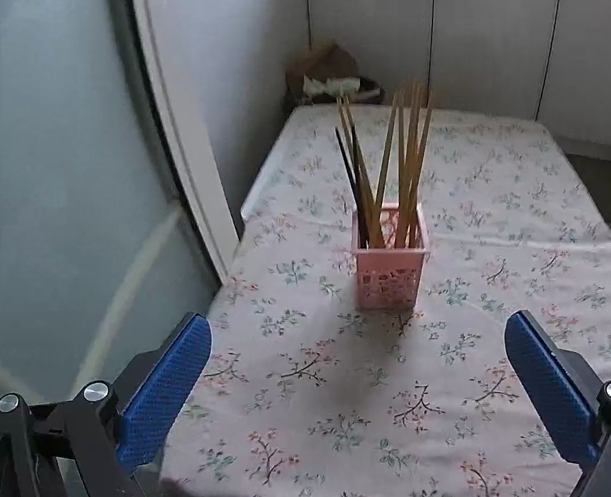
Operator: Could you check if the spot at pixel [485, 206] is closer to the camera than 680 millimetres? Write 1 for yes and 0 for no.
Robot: 1
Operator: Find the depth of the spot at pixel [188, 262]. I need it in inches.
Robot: 17 inches
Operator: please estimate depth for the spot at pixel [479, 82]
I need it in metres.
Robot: 1.00 metres
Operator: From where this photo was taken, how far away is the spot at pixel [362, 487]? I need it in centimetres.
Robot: 29 centimetres
